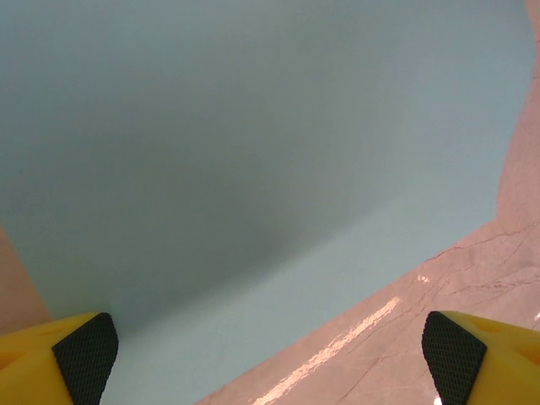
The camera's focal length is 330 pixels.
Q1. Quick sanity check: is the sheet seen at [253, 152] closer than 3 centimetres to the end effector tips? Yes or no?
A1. No.

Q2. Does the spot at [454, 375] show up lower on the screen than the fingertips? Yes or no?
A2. Yes.

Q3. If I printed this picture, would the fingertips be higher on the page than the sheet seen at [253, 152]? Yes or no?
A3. No.

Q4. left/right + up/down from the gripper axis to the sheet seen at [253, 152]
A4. Left by 0.4 centimetres, up by 4.1 centimetres.

